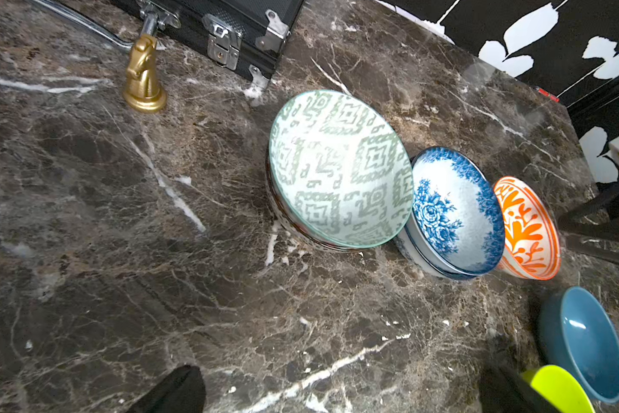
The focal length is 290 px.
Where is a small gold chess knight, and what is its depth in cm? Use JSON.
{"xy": [144, 94], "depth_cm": 21.6}
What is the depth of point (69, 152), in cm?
19.8
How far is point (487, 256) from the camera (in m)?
0.266
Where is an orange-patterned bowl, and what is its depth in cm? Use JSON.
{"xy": [530, 260], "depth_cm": 32.6}
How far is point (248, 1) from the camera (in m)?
0.239
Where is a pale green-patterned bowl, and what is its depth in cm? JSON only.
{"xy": [338, 159], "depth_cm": 25.8}
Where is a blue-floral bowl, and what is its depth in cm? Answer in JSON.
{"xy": [458, 214], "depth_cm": 30.9}
